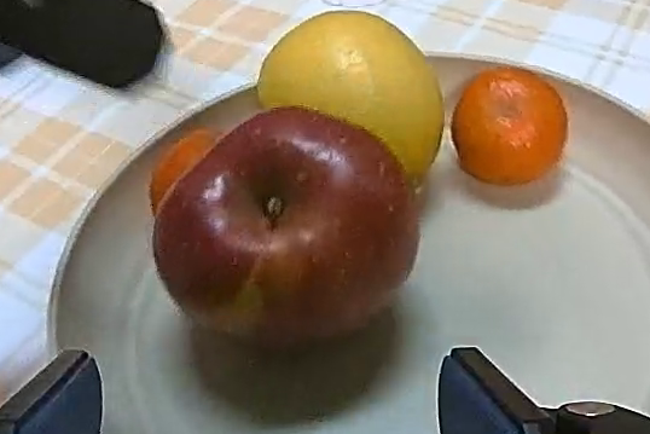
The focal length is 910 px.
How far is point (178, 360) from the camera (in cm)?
25.5
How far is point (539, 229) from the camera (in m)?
0.273
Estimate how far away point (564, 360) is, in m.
0.236
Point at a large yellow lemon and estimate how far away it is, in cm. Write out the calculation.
Position in the image: (346, 65)
Endpoints: (278, 41), (444, 120)
Size in pixels = √((444 − 278)² + (120 − 41)²) = 184 px
Actual size ≈ 5.7 cm
Distance = focal length × actual size / size in pixels = 910 × 5.7 / 184 = 28.2 cm
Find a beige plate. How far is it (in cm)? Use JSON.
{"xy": [608, 278], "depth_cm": 25.4}
